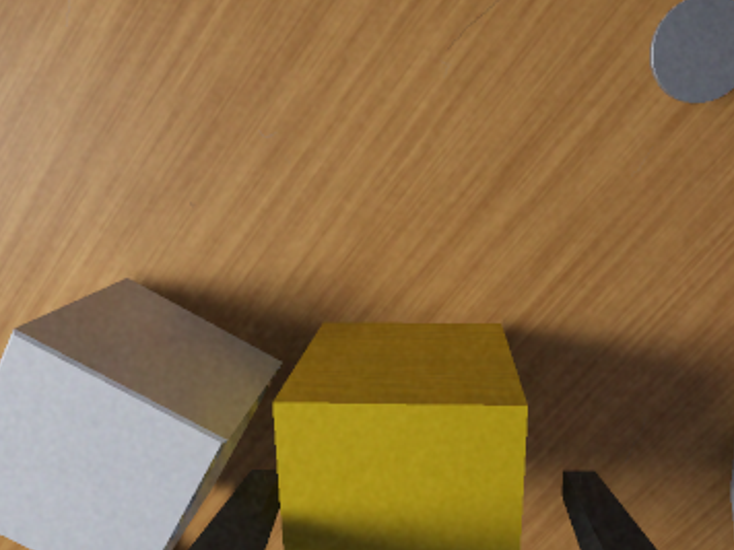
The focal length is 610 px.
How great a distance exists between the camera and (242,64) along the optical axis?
156 millimetres

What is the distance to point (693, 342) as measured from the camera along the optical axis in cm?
15.7

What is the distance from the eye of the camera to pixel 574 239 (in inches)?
6.10

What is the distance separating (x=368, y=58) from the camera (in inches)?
5.98

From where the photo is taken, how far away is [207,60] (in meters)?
0.157

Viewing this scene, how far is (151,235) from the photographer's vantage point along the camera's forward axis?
0.552 ft

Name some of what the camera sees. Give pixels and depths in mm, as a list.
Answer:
- coin [702,48]: 140 mm
- block [403,456]: 116 mm

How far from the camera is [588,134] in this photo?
14.9cm

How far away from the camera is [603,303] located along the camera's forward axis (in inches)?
6.20
